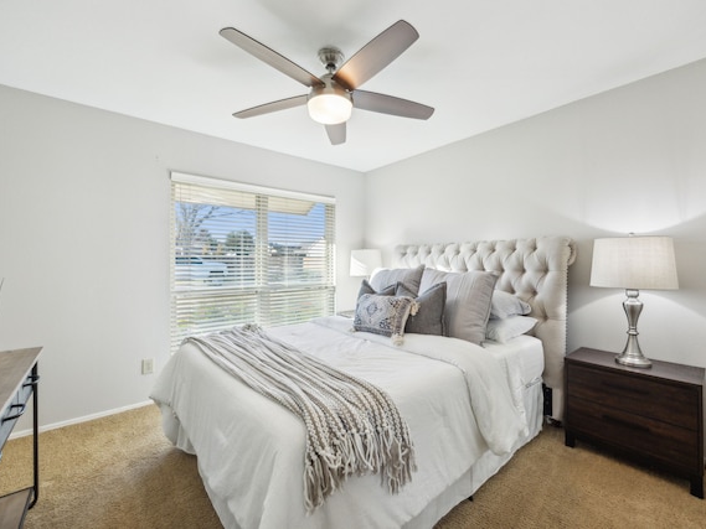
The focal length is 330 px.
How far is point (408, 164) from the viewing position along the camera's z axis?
392 centimetres

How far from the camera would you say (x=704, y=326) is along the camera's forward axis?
2.04m

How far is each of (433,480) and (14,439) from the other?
9.75ft

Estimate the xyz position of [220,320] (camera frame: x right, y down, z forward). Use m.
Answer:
(-1.36, 0.57, 3.32)

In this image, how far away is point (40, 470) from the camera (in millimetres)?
1995

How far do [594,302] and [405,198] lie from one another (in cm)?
220

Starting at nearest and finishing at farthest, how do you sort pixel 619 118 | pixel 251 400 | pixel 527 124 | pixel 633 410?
pixel 251 400 → pixel 633 410 → pixel 619 118 → pixel 527 124

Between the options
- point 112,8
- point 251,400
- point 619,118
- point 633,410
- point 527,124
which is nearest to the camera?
point 251,400

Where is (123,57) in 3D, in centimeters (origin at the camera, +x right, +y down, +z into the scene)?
(-141, -127, 200)

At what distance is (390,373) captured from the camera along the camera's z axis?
160 cm

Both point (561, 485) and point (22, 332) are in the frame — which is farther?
point (22, 332)

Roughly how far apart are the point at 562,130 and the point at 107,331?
4.07 m

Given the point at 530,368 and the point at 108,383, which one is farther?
the point at 108,383

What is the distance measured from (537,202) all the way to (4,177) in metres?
4.08

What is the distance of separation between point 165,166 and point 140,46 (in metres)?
1.22

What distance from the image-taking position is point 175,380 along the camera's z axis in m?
2.01

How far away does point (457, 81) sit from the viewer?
226cm

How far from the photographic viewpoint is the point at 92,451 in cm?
220

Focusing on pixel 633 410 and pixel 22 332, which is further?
pixel 22 332

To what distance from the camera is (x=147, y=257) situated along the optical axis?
2.88 metres

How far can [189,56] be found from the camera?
6.51ft

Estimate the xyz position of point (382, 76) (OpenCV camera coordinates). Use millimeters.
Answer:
(198, -1263, 2183)

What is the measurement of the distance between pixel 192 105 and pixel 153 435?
255 cm
